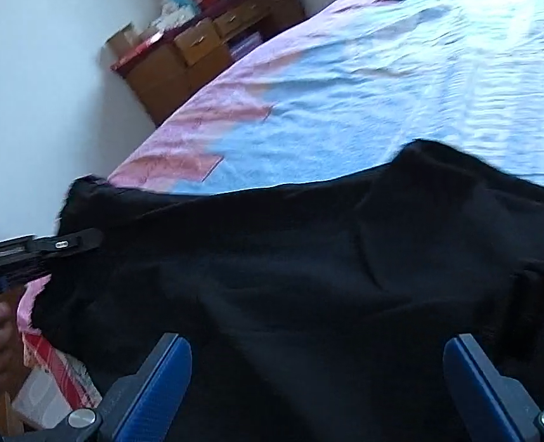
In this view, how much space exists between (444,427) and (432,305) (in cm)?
5.4

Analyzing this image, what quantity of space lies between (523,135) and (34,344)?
0.569m

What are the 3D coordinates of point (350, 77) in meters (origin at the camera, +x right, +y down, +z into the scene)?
(0.095, -0.179, 0.456)

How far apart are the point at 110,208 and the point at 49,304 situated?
0.109 meters

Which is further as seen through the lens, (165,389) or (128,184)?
(128,184)

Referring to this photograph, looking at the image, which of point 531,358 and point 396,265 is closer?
point 531,358

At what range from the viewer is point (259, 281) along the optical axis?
0.232 meters

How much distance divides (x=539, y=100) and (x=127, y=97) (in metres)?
2.277

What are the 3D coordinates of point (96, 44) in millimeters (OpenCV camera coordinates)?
(-1059, -1039, 1977)

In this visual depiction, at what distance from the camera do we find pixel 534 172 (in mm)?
195

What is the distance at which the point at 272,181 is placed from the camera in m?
0.346

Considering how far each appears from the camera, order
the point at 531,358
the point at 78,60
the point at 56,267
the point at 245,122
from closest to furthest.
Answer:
1. the point at 531,358
2. the point at 56,267
3. the point at 245,122
4. the point at 78,60

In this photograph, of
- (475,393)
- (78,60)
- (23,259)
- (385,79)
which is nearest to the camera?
(475,393)

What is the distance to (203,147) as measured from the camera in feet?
1.626

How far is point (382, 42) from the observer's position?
1.677 feet

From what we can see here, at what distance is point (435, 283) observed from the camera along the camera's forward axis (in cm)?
16.6

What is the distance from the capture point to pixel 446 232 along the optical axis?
0.181m

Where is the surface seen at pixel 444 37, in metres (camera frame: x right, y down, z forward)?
(0.215, -0.238, 0.425)

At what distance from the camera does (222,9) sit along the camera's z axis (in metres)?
1.946

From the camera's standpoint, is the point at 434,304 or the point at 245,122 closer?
the point at 434,304

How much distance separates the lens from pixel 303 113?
439 mm

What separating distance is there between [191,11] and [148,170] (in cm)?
191.7

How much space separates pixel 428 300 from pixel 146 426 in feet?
0.419
